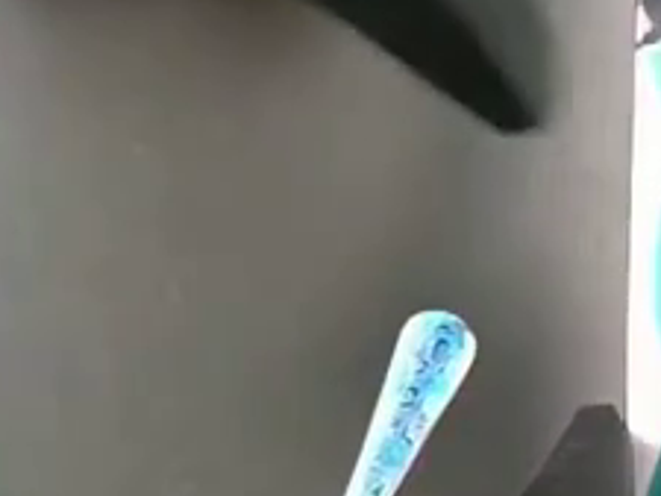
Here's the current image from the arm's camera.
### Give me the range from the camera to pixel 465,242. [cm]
About 27.1 cm.

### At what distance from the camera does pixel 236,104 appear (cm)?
The depth is 29.5 cm.

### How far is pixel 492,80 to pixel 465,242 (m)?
I'd say 0.198 m.

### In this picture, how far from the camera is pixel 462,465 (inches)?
Looks like 10.0 in.

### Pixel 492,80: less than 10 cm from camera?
Yes.

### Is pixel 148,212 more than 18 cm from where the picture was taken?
Yes.

